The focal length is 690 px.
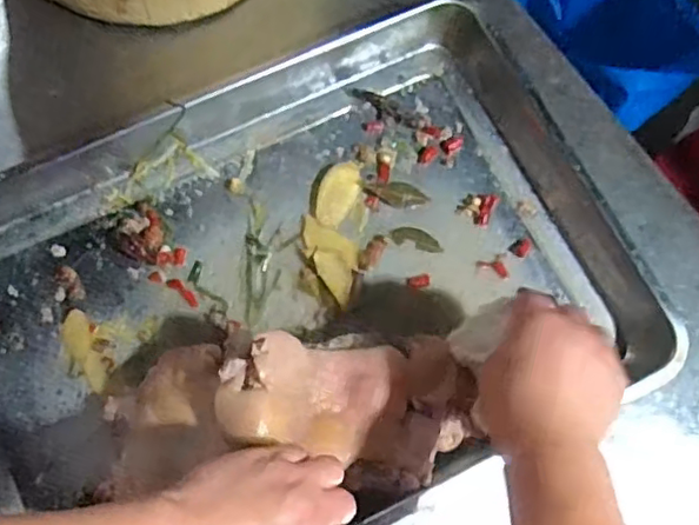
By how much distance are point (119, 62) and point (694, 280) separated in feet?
1.858

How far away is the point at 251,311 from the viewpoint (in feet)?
1.959

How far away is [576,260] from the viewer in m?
0.632

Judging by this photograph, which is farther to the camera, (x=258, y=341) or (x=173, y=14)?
(x=173, y=14)

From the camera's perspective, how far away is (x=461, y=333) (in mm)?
559

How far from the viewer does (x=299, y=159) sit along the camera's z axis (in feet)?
2.122

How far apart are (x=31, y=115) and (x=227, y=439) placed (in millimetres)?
369

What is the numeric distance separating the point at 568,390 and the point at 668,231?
0.303 m

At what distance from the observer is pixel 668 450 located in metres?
0.590

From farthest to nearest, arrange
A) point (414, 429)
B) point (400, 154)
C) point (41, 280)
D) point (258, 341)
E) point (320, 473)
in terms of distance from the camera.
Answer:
point (400, 154), point (41, 280), point (414, 429), point (258, 341), point (320, 473)

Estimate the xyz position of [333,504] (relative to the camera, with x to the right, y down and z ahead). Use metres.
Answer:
(-0.010, 0.150, 0.417)

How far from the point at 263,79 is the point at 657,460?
47.3 centimetres

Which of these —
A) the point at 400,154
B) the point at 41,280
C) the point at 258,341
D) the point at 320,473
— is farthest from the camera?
the point at 400,154

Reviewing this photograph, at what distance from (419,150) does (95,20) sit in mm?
324

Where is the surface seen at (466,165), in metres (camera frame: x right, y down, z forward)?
(0.105, -0.087, 0.659)

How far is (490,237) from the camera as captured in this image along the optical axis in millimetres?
642

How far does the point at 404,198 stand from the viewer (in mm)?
645

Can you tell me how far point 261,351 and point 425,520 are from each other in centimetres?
20.9

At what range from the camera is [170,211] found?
613 millimetres

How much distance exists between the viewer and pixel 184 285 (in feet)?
1.958

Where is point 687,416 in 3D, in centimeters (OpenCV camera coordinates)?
(28.4, 13.1, 60.2)

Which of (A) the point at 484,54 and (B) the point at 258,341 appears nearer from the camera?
(B) the point at 258,341
